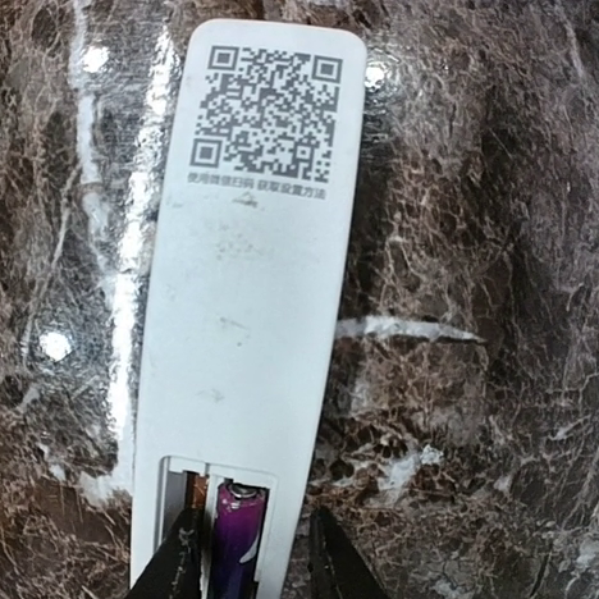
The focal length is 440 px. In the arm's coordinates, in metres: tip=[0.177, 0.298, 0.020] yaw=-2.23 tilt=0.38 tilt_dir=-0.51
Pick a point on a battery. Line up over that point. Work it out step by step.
Battery: pixel (237, 539)
Spot straight below the gripper: (255, 525)
Error right in the image ≈ -0.003 m
Error up in the image ≈ 0.004 m
Image right, in the arm's axes = (cos(yaw), sin(yaw)) = (cos(-2.23), sin(-2.23)) = (-0.612, -0.790)
Image up, in the arm's axes = (-sin(yaw), cos(yaw)) = (0.790, -0.612)
Move = error right × image right + error up × image up = -0.003 × (-0.612, -0.790) + 0.004 × (0.790, -0.612) = (0.005, 0.000) m
Target = tip + move = (0.177, 0.298) + (0.005, 0.000) = (0.182, 0.298) m
Length of the move = √(0.005² + 0.000²) = 0.005 m
Lined up before moving (within 0.02 m)? 0.005 < 0.02, so yes
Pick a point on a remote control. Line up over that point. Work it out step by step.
Remote control: pixel (255, 316)
Spot straight below the gripper: (255, 525)
Error right in the image ≈ 0.001 m
Error up in the image ≈ 0.050 m
Image right, in the arm's axes = (cos(yaw), sin(yaw)) = (cos(-2.23), sin(-2.23)) = (-0.612, -0.790)
Image up, in the arm's axes = (-sin(yaw), cos(yaw)) = (0.790, -0.612)
Move = error right × image right + error up × image up = 0.001 × (-0.612, -0.790) + 0.050 × (0.790, -0.612) = (0.039, -0.031) m
Target = tip + move = (0.177, 0.298) + (0.039, -0.031) = (0.216, 0.267) m
Length of the move = √(0.039² + (-0.031)²) = 0.050 m
Lined up before moving (within 0.02 m)? 0.050 ≥ 0.02, so no
